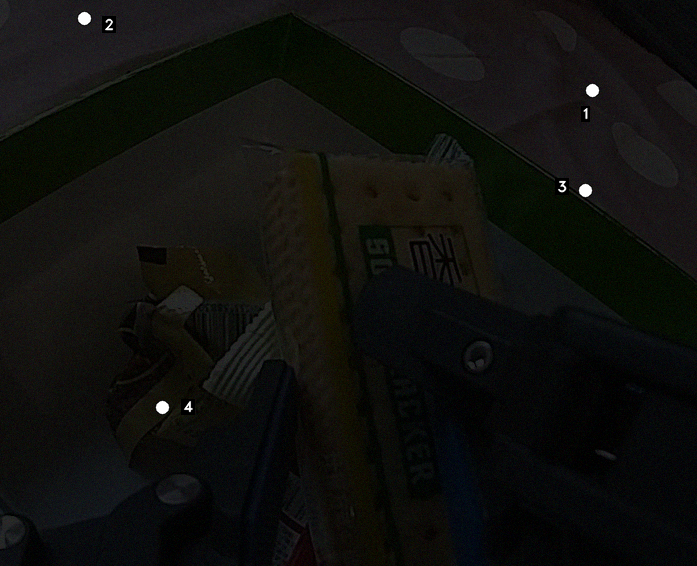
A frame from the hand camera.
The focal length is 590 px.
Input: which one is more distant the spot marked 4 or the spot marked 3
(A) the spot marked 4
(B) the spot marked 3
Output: B
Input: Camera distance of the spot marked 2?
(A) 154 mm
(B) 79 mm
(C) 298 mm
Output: C
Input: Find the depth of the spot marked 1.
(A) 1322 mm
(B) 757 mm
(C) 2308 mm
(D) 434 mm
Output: D
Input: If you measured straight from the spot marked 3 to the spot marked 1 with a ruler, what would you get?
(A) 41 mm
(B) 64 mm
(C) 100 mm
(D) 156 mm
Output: D
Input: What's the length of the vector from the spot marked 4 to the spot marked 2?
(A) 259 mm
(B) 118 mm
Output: A
